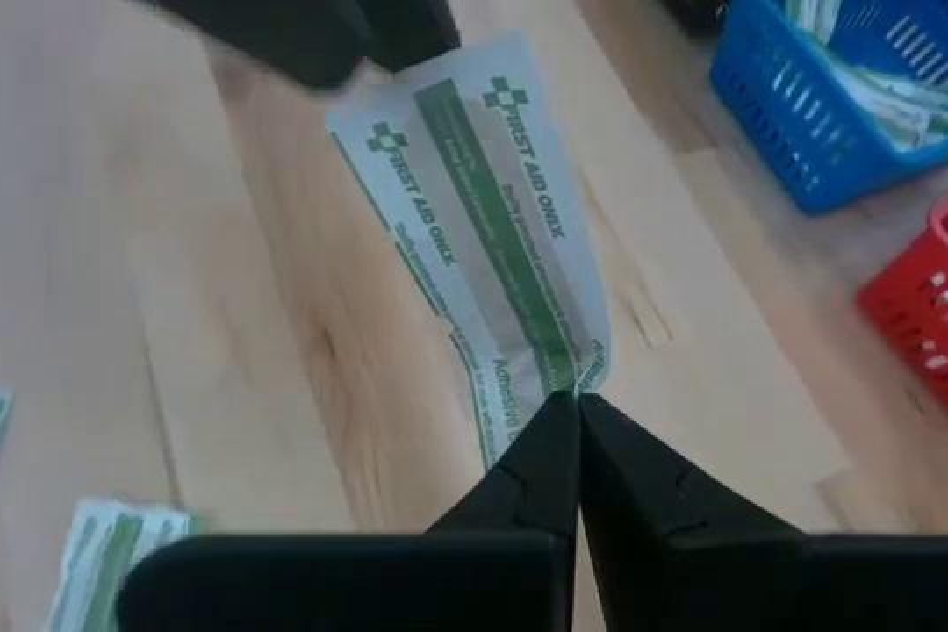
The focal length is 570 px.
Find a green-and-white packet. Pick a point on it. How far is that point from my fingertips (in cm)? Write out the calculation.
Where the fingertips would meet: at (578, 415), depth: about 10.9 cm
Green-and-white packet: at (448, 139), depth: about 10.5 cm
Ahead = object depth - fingertip depth = 10.5 - 10.9 = -0.4 cm
Right of the fingertips: about -2.4 cm
Down from the fingertips: about -5.1 cm
Total distance = sqrt(ahead^2 + right^2 + down^2) = sqrt((-0.4)^2 + (-2.4)^2 + (-5.1)^2) = 5.7 cm
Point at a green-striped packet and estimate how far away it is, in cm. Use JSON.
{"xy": [118, 532], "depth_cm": 16.0}
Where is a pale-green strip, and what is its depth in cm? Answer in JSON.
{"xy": [438, 99], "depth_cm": 10.1}
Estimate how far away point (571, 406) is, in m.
0.10
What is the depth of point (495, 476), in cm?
7.2
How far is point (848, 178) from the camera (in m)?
0.23
